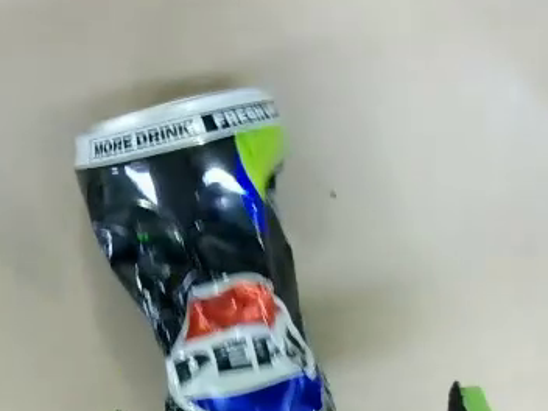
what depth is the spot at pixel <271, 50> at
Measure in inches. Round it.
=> 7 inches
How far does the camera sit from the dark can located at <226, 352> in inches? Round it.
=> 5 inches
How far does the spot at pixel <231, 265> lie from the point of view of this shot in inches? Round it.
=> 5 inches
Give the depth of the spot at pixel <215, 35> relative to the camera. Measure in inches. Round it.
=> 7 inches
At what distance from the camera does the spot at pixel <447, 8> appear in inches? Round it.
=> 7 inches
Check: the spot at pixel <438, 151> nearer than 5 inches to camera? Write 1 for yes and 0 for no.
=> 0
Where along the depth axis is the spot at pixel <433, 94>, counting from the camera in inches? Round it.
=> 7 inches
